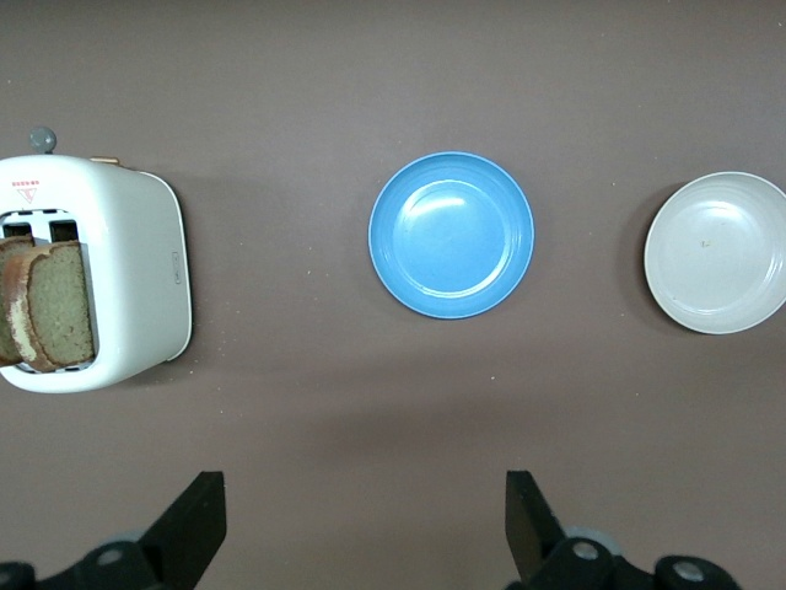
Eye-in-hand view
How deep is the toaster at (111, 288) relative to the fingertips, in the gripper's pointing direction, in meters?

0.279 meters

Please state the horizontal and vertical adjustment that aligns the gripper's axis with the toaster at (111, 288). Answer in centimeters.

Left: 25.5 centimeters, then up: 4.9 centimeters

